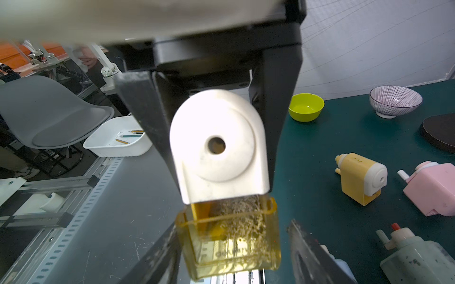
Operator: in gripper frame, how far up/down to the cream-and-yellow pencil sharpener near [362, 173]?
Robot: Down 9.7cm.
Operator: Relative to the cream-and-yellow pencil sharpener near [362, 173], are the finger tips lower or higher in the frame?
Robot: Lower.
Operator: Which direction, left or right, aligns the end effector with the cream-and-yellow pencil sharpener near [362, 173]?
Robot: Right.
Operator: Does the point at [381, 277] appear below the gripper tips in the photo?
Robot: Yes.
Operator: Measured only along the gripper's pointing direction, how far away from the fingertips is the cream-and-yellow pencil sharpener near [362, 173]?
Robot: 17.6cm.
